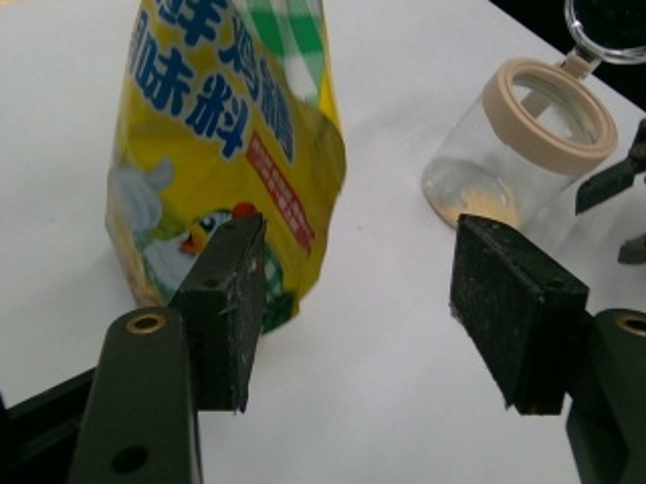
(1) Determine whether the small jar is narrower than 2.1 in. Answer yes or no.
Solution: no
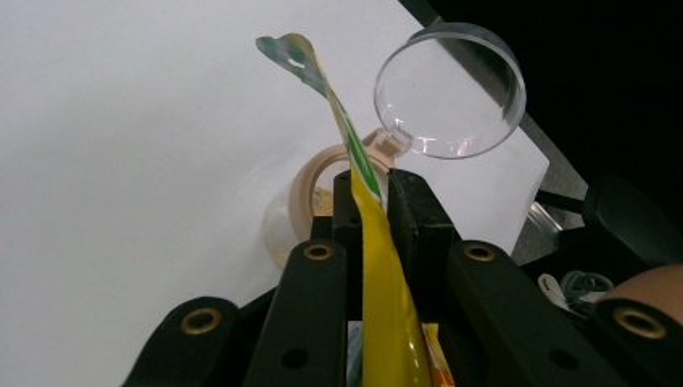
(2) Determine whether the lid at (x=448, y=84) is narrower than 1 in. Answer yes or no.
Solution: no
